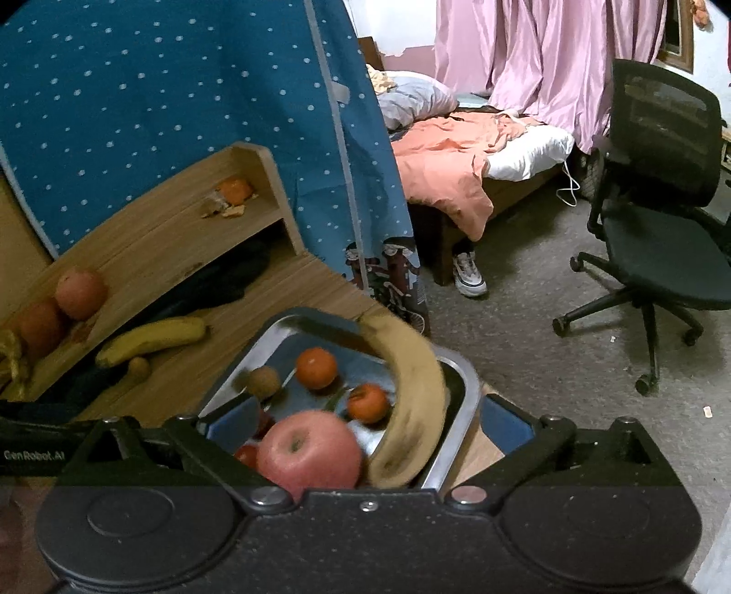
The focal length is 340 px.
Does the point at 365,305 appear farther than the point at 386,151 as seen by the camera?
No

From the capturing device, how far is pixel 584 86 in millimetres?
1224

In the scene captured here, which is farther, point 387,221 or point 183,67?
point 387,221

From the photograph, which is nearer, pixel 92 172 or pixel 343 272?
pixel 92 172

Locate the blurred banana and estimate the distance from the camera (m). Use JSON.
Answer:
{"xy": [411, 402], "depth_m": 0.211}

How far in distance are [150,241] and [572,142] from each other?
1.87m

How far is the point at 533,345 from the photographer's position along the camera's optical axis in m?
1.09

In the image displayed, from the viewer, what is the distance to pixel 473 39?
1620 millimetres

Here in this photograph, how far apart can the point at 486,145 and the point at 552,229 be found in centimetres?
54.8

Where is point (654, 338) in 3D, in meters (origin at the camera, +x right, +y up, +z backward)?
(0.954, -0.076, -0.841)

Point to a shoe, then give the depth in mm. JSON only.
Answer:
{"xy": [471, 274], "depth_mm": 1282}

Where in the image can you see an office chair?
(658, 229)

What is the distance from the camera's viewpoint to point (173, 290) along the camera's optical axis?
346 millimetres

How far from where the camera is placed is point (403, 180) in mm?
1136

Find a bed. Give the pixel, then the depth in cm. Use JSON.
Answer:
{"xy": [457, 169], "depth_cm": 107.4}

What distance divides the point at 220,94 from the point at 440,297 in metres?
1.10

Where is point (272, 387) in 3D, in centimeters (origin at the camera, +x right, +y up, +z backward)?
(-7.8, -5.8, -26.5)

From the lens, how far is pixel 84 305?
0.956 feet

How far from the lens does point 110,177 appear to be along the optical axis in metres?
0.30

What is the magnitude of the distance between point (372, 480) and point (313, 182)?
1.327 feet

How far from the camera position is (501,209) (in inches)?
52.39

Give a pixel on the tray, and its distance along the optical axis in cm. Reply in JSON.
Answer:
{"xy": [462, 411], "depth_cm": 22.1}

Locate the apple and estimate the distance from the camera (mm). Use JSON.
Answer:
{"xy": [311, 450], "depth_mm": 185}
